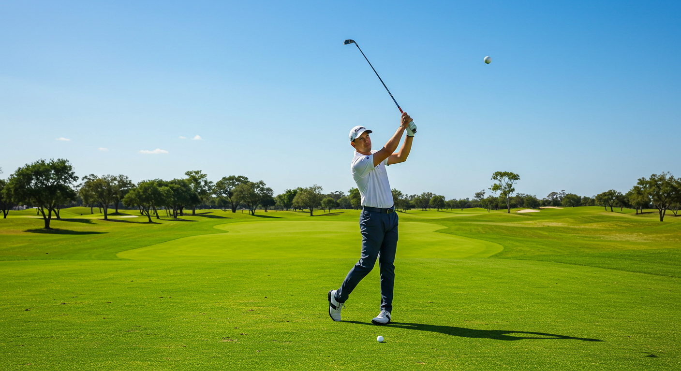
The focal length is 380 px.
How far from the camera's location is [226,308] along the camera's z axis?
5.86m

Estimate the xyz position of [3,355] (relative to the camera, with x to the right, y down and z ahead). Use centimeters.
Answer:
(-334, 169, 377)

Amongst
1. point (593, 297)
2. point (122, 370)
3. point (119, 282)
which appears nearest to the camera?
point (122, 370)

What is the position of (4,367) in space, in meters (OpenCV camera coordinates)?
(-3.04, 1.64, 3.43)

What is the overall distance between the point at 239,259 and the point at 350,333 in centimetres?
1205

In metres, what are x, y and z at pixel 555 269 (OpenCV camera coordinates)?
(6.40, 2.51, 11.29)

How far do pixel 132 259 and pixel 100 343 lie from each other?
14.4 m

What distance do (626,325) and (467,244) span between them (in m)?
17.3

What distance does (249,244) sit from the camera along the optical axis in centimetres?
2192

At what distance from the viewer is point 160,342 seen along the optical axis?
164 inches

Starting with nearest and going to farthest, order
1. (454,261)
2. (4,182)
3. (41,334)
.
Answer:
(41,334)
(454,261)
(4,182)

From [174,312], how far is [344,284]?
2.53 meters

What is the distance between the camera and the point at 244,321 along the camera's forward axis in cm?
507

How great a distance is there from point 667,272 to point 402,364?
476 inches

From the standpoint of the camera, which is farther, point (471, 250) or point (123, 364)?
point (471, 250)

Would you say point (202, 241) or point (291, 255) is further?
point (202, 241)

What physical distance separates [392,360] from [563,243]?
24.6 meters

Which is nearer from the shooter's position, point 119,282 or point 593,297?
point 593,297

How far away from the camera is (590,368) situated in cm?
341

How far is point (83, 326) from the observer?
477 cm

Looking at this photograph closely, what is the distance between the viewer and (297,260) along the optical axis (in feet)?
43.5

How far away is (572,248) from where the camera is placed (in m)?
21.2

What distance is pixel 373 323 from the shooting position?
5031 mm
